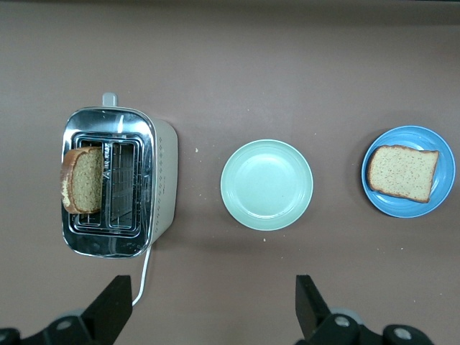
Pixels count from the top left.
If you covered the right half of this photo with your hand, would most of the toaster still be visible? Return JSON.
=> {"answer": "yes"}
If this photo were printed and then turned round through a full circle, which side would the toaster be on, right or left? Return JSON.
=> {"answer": "left"}
